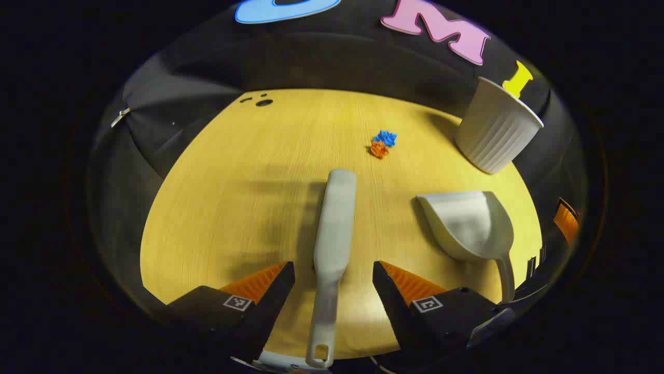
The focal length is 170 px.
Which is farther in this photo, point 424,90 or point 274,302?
point 424,90

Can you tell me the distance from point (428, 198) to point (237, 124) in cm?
45.6

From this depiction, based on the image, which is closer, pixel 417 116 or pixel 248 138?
pixel 248 138

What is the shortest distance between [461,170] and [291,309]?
1.373ft

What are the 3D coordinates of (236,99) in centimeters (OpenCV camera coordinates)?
(-34.5, -37.1, 44.5)

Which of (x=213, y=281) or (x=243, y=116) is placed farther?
(x=243, y=116)

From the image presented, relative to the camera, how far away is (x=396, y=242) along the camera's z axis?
20.0 centimetres

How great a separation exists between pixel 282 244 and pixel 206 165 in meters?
0.248

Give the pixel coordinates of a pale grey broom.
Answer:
(332, 239)

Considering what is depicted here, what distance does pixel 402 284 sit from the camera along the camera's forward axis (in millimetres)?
86

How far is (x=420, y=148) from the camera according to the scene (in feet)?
1.015

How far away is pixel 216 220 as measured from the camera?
206 mm

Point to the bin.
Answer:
[495,130]

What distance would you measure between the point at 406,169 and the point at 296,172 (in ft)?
0.626

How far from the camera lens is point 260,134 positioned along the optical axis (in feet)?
1.036

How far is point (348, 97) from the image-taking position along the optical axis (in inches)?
16.87

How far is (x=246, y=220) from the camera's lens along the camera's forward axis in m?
0.210

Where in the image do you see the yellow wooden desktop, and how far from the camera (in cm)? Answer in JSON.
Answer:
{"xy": [249, 171], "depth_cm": 25.9}

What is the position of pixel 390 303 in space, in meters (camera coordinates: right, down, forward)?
(0.039, 0.085, 0.081)

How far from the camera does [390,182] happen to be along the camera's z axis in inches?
10.06

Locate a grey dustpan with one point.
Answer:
(469,223)
